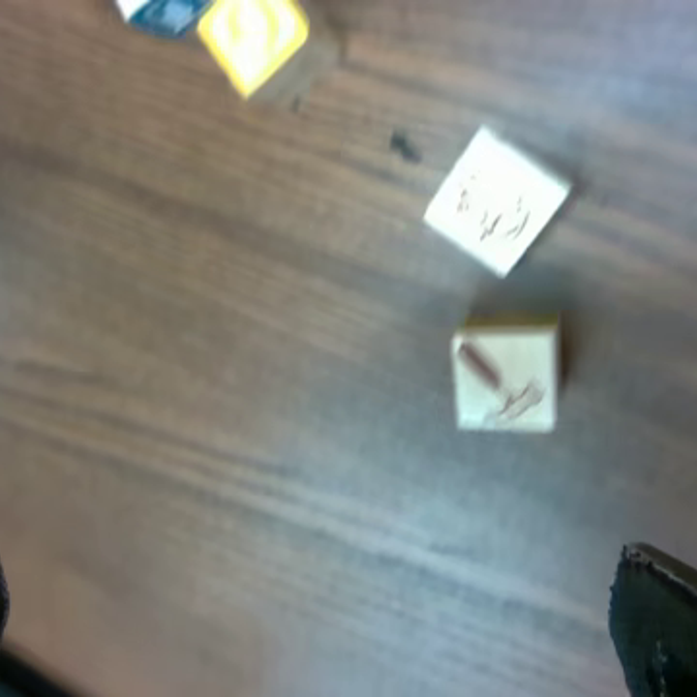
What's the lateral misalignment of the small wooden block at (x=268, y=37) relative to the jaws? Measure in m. 0.012 left
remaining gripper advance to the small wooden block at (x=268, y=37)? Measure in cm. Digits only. 14.2
